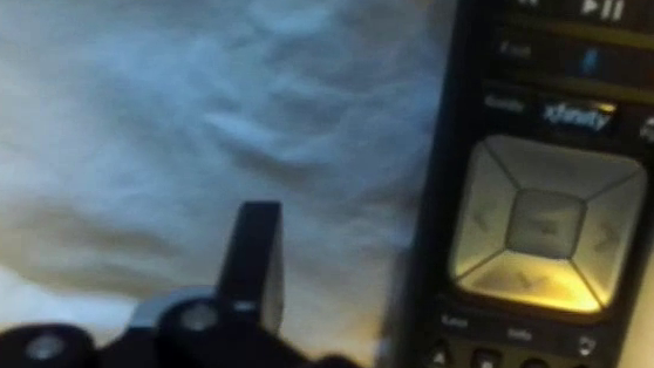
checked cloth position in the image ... not in this picture
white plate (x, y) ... not in this picture
the remote @ (x=587, y=62) observed depth ... 15.3 cm
